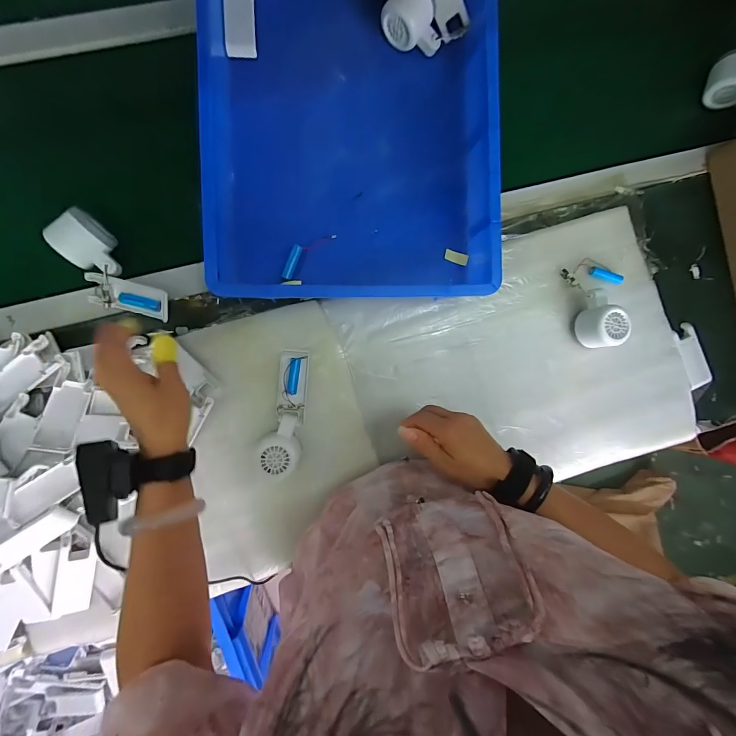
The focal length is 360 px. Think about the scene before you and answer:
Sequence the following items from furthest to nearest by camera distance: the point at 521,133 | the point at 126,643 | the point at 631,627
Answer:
the point at 521,133
the point at 126,643
the point at 631,627

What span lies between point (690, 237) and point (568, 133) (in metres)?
0.397

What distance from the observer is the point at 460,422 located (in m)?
0.408

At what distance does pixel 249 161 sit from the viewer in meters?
0.494

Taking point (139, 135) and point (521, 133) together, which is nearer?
point (139, 135)

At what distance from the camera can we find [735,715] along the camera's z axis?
0.170m

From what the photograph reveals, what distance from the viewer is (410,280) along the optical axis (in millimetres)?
515

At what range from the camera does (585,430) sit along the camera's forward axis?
1.816 feet

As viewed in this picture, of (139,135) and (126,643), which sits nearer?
(126,643)

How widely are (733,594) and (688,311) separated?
1.392 feet

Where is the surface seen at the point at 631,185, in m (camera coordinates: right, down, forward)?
(0.399, -0.277, 0.546)

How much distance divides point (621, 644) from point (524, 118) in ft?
3.385

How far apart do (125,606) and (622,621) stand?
14.83 inches

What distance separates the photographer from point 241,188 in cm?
49.3

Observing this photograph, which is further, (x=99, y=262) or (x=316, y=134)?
(x=316, y=134)

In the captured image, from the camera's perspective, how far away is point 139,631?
306mm

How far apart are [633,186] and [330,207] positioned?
1.506 ft

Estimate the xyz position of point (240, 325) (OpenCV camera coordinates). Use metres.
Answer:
(-0.168, -0.056, 0.475)

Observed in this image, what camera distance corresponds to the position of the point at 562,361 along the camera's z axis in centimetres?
53.5

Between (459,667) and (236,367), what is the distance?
15.73 inches

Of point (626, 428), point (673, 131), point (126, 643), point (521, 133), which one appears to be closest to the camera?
point (126, 643)

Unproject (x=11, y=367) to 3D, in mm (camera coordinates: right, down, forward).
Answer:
(-422, -1, 425)

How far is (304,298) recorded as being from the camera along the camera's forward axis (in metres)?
0.507
